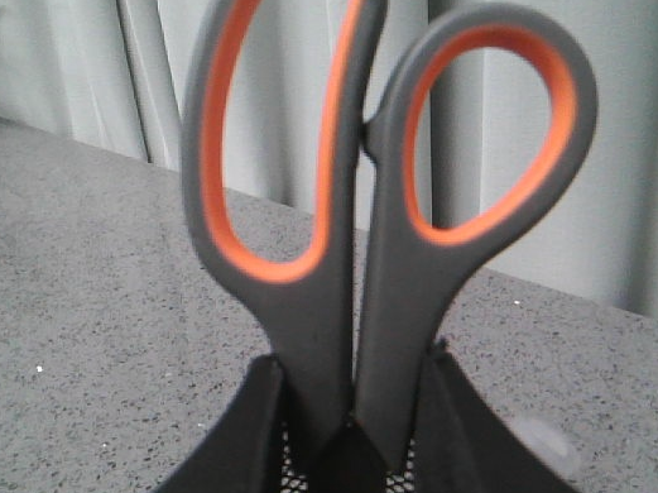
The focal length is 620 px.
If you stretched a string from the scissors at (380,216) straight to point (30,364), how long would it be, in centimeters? 29.1
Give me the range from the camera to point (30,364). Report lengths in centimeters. 34.5
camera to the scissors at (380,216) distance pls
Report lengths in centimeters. 12.0
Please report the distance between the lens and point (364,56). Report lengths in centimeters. 11.7
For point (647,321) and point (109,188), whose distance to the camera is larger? point (109,188)
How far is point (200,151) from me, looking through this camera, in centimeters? 11.9
